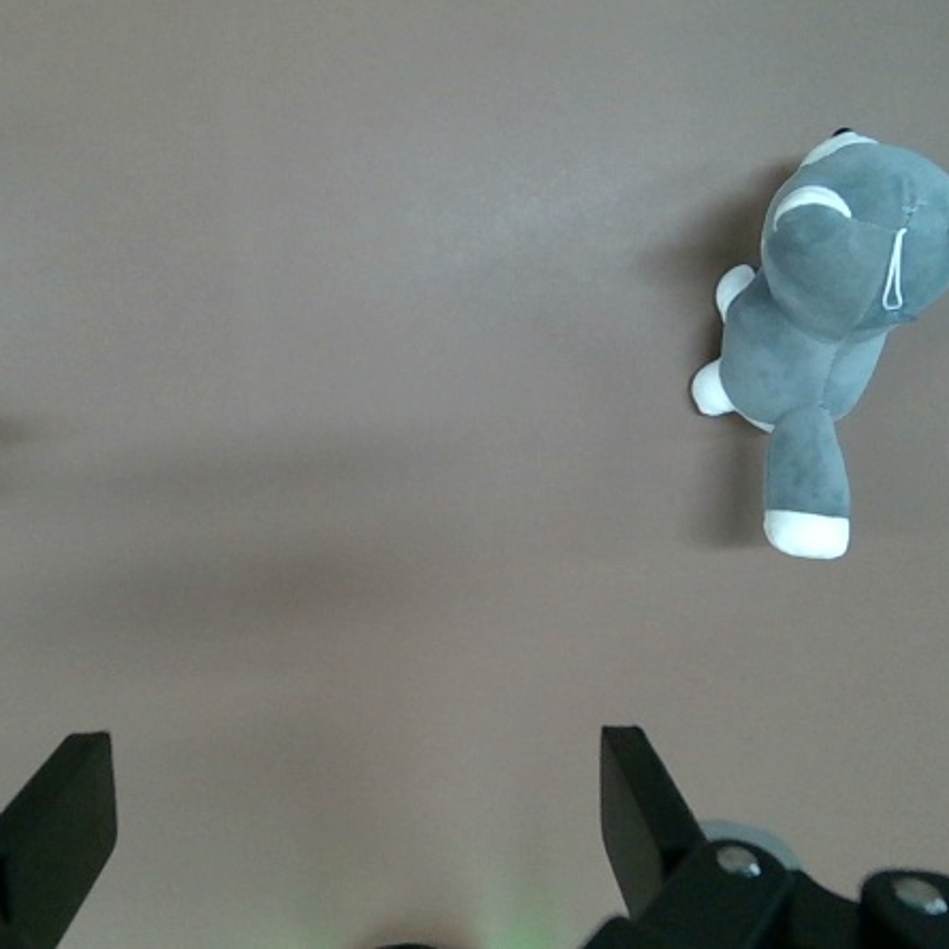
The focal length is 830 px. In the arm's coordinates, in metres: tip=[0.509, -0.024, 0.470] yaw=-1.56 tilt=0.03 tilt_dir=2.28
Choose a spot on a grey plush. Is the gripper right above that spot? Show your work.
Grey plush: pixel (845, 308)
Going straight down, the gripper lands at: (408, 434)
Gap right in the image ≈ 0.265 m
Gap up in the image ≈ 0.091 m
Image right, in the arm's axes = (cos(yaw), sin(yaw)) = (cos(-1.56), sin(-1.56)) = (0.011, -1.000)
Image up, in the arm's axes = (-sin(yaw), cos(yaw)) = (1.000, 0.011)
Move = gap right × image right + gap up × image up = 0.265 × (0.011, -1.000) + 0.091 × (1.000, 0.011) = (0.094, -0.264) m
Goal = tip + move = (0.509, -0.024) + (0.094, -0.264) = (0.603, -0.288) m
Length of the move = √(0.094² + (-0.264)²) = 0.280 m
Lined up (within 0.02 m)? 0.280 ≥ 0.02, so no
